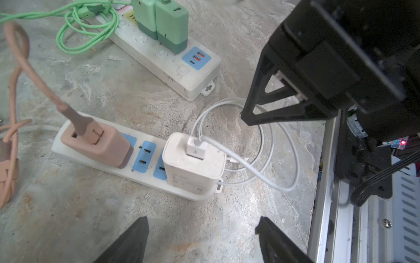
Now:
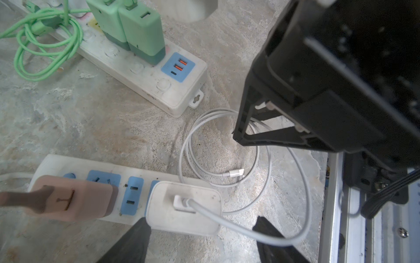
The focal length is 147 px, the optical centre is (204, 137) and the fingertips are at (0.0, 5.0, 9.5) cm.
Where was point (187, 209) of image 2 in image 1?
[196, 155]
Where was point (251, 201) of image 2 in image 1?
[250, 177]
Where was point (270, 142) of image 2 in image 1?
[273, 118]
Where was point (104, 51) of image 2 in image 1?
[135, 38]
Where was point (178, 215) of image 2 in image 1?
[188, 159]
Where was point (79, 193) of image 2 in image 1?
[108, 134]
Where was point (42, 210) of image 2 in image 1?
[83, 132]
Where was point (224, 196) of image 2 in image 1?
[226, 173]
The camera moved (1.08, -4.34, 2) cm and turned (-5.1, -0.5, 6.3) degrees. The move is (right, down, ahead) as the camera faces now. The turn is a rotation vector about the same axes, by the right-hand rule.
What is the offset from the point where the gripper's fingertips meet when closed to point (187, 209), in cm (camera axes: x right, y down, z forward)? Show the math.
Same point in image 1: (196, 155)
Lens distortion: small
Corrected for the turn = (196, 155) rotated by (5.1, 0.5, -6.3) degrees = (199, 143)
Shift in y = 143 - 209 = -66 px
Pixels from centre = 143 - 137 = 6 px
Depth = (focal length · move down - pixels from centre · move ahead) / shift = (147 · (-4.34) - 6 · 2) / (-66) = (-637.98 - 12) / (-66) = -649.98 / (-66) = 9.8 cm
Right of the camera ≈ -1.1 cm
Down from the camera ≈ 4.5 cm
From the fingertips = (right, down, depth) - fingertips = (-1.1, 4.5, 9.8) - (0.0, 5.0, 9.5) = (-1.1, -0.5, 0.3) cm
Between the fingers? maybe
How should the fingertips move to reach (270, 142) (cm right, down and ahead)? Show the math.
Same point in image 1: (273, 118)
Lens distortion: small
Corrected for the turn = (273, 118) rotated by (5.1, 0.5, -6.3) degrees = (273, 97)
Shift in y = 97 - 142 = -45 px
Pixels from centre = 97 - 137 = -40 px
Depth = (focal length · move down - pixels from centre · move ahead) / shift = (147 · (-4.34) - (-40) · 2) / (-45) = (-637.98 - (-80)) / (-45) = -557.98 / (-45) = 12.4 cm
Right of the camera = (x - centre x) · depth / focal length = (270 - 204) · 12.4 / 147 = 5.6 cm
Down from the camera = (y - centre y) · depth / focal length = (142 - 137) · 12.4 / 147 = 0.4 cm
From the fingertips = (right, down, depth) - fingertips = (5.6, 0.4, 12.4) - (0.0, 5.0, 9.5) = (5.6, -4.6, 2.9) cm
Between the fingers? no
